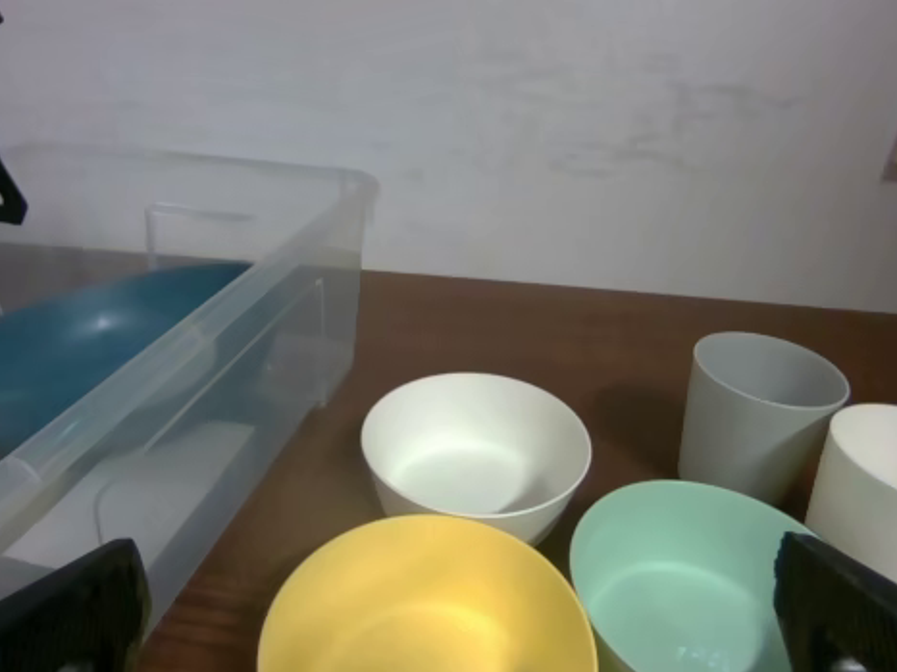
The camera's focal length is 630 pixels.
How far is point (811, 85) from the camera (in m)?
0.51
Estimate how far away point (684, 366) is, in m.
0.49
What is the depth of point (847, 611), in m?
0.08
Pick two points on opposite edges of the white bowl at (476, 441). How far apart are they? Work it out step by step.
Actual size ≈ 11.7 cm
Opposite edges: (362, 429), (585, 472)
Apparent size = √((585 - 362)² + (472 - 429)²) = 227 px
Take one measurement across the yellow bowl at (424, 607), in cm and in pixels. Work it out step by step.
Actual size ≈ 11.6 cm
Opposite edges: (272, 604), (580, 604)
Apparent size = 580 - 272 = 308 px
